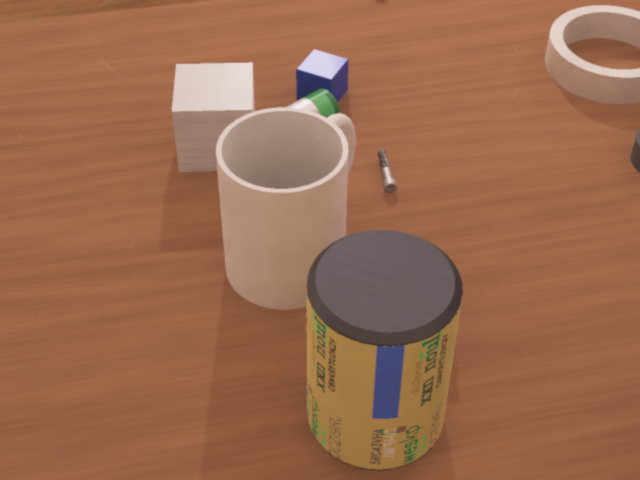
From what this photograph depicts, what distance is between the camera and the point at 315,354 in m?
0.51

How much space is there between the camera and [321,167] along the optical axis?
62.9 cm

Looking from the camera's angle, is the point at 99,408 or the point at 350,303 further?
the point at 99,408

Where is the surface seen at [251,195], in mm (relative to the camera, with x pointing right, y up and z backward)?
(-37, 24, -565)

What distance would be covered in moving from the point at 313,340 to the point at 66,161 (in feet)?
0.97

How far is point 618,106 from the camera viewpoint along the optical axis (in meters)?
0.77

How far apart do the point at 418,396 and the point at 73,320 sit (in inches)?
8.91

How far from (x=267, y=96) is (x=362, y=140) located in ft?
0.28

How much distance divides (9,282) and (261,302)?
0.16m

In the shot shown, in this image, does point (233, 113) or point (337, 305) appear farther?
point (233, 113)

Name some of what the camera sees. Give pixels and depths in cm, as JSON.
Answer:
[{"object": "can", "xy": [380, 347], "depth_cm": 47.1}]

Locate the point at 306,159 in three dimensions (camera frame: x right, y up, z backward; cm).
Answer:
(-0.8, 4.9, -63.2)

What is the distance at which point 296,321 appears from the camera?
24.36 inches

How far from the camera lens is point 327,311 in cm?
48.0

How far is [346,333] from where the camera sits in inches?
18.65

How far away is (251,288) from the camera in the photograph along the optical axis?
62.0 centimetres

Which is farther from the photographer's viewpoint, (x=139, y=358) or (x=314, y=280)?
(x=139, y=358)

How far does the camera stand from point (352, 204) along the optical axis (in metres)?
0.69
